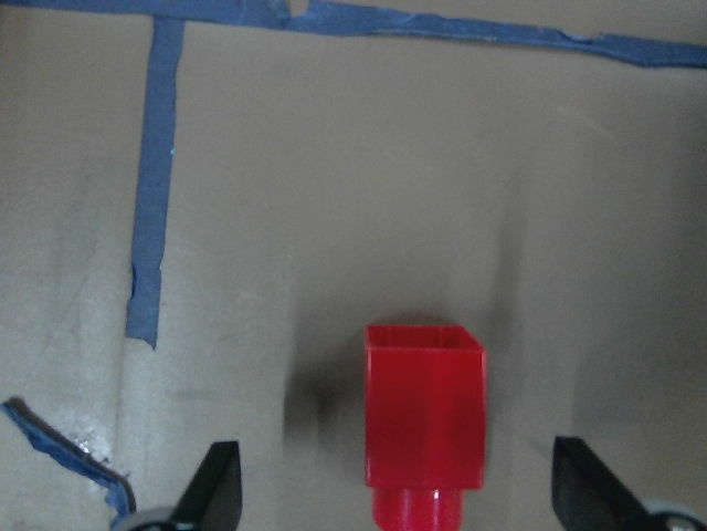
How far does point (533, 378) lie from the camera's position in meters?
0.16

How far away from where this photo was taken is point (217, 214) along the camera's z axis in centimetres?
16.1

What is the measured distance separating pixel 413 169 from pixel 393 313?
0.149 ft

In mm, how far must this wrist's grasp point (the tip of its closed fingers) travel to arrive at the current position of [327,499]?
29

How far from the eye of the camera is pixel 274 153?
16.0 centimetres

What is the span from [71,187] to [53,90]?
30mm

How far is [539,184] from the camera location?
0.524 ft

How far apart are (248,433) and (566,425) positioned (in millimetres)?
102

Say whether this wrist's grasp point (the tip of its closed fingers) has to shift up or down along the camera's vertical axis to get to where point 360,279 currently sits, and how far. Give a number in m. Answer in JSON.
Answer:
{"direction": "up", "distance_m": 0.053}

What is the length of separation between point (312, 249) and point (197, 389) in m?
0.06

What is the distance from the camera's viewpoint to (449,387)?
0.13 meters

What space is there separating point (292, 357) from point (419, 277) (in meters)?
0.05

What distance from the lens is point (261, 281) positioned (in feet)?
0.53

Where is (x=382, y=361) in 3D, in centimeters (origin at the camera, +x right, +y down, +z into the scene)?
(0.7, 2.4, 13.1)

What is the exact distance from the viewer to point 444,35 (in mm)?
157

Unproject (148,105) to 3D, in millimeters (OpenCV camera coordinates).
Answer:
(-64, -50, 159)

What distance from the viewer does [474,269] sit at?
162mm

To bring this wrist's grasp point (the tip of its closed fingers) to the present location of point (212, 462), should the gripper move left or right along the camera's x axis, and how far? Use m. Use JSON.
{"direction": "left", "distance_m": 0.048}

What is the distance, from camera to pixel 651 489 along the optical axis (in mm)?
166

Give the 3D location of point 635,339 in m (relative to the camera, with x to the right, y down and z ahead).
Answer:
(0.089, 0.023, 0.163)

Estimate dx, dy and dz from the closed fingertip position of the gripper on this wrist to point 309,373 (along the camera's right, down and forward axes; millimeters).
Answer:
(-26, -23, 4)

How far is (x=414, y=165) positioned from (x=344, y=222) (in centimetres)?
2.8
